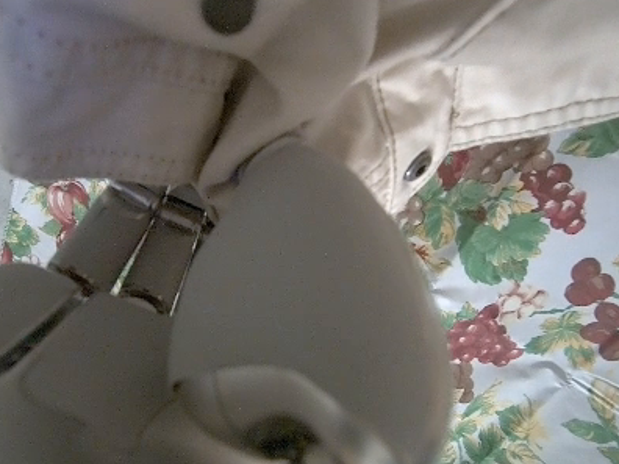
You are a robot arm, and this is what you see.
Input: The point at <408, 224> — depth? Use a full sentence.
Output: The photo places the point at <408, 224> at a depth of 40.1 centimetres.
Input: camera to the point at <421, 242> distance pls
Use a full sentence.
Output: The camera's distance to the point at <421, 242> comes out to 39.5 centimetres.
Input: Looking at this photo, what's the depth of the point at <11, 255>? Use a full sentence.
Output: In camera coordinates, the point at <11, 255> has a depth of 45.4 centimetres.
